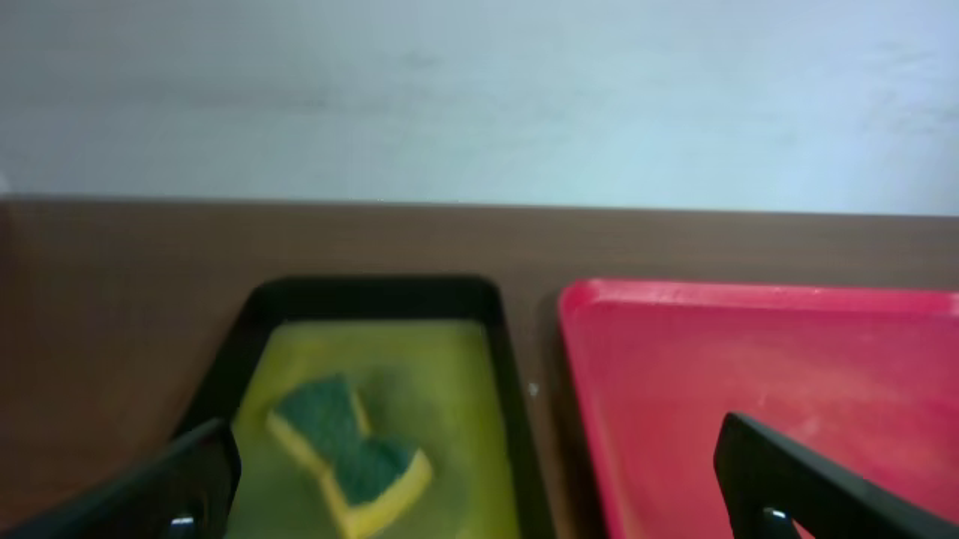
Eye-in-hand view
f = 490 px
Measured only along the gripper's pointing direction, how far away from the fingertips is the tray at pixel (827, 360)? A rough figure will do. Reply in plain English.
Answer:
24 cm forward.
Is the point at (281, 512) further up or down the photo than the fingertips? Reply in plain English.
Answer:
In the photo, the point at (281, 512) appears further down.
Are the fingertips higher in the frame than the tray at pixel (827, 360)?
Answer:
No.
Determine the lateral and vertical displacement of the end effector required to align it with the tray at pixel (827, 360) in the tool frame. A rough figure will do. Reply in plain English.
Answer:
Move the gripper 27 cm right and 16 cm down.
